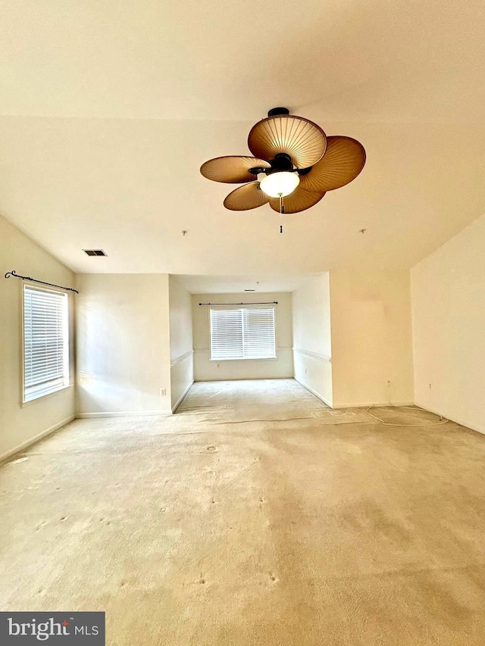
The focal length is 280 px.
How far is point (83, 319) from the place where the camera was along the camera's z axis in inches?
175

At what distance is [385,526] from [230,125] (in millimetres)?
3008

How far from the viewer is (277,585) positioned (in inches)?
56.4

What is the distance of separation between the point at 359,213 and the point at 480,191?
4.00 ft

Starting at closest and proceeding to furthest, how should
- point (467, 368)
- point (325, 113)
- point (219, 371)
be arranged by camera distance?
point (325, 113), point (467, 368), point (219, 371)

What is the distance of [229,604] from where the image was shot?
1.33 metres

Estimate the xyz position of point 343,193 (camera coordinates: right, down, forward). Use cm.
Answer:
(102, -131, 280)

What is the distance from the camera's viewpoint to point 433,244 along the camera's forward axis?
13.0 feet

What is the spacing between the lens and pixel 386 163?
2451mm

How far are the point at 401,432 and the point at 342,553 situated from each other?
7.72ft

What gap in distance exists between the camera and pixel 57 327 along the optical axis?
4074 millimetres

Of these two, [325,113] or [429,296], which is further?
[429,296]

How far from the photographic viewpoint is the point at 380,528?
1827 millimetres

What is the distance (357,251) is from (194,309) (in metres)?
4.54

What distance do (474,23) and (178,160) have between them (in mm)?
1936

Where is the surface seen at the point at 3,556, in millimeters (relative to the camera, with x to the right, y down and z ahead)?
(-1442, 1408, 1670)

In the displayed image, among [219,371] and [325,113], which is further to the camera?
[219,371]

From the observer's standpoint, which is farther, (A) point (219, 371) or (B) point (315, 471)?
(A) point (219, 371)

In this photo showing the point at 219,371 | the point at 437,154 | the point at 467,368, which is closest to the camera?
the point at 437,154

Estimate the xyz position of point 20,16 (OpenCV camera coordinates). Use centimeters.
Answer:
(-89, -123, 111)

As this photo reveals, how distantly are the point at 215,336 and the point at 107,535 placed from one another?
573cm

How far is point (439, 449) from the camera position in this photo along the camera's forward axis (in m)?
3.00

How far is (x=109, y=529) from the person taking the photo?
1.88 meters
